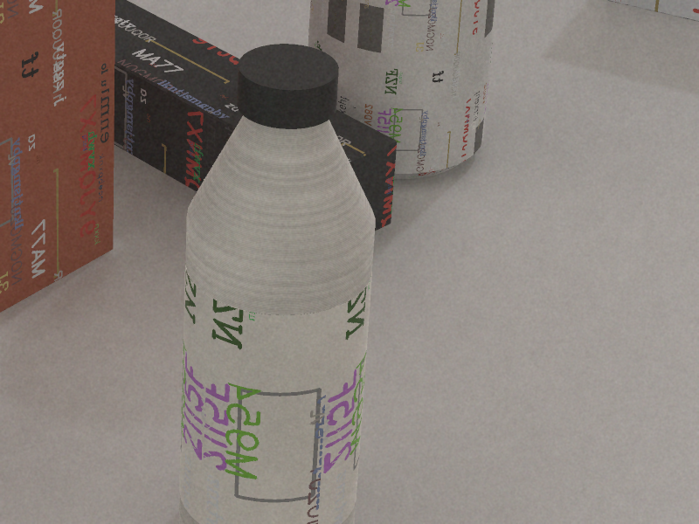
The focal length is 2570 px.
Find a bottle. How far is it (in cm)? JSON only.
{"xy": [276, 307], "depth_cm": 77.5}
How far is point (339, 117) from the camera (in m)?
1.019
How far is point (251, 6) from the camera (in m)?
1.188
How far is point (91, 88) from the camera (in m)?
0.950
